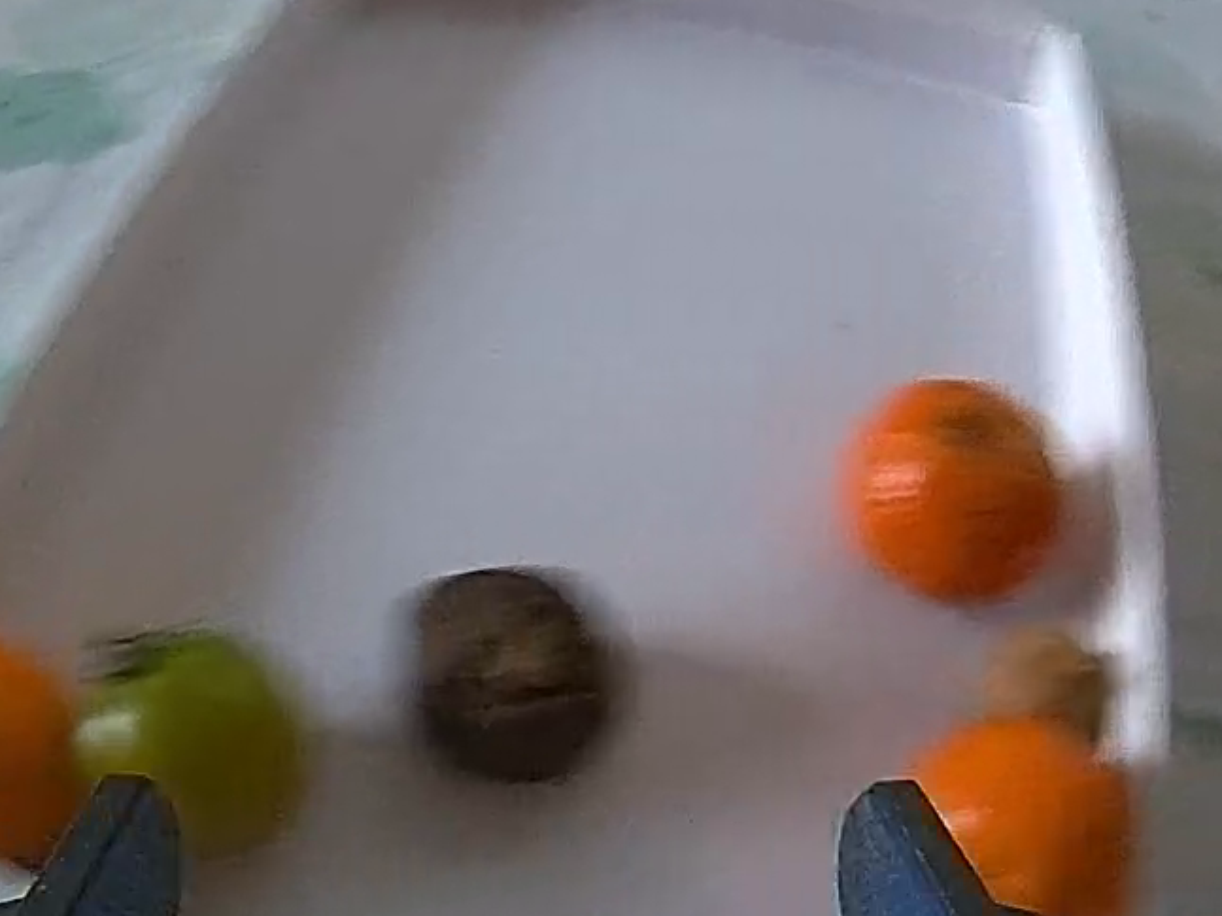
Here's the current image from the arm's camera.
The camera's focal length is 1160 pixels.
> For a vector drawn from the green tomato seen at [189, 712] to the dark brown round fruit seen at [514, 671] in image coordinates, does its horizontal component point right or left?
right
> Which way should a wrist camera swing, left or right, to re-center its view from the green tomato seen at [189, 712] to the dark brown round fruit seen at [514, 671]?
right
